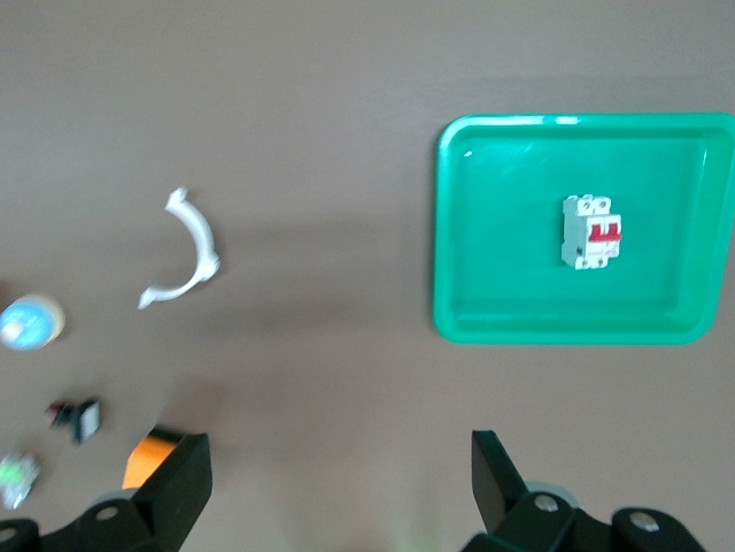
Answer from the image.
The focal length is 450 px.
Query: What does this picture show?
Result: It shows a robot gripper's view of a grey-brown surface with a green tray and several small objects scattered on the left.
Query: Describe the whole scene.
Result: A green tray holding a white circuit breaker with a red switch sits on a plain grey-brown surface. To its left are a curved white piece, a round blue and white item, and a few other small objects. Dark gripper parts reach in from the bottom edge.
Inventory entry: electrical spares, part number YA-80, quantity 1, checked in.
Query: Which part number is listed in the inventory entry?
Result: The part number listed is YA-80.
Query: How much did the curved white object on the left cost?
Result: Can't tell from the photo.
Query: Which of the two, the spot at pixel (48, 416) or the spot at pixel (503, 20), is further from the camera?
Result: I think the spot at pixel (48, 416).
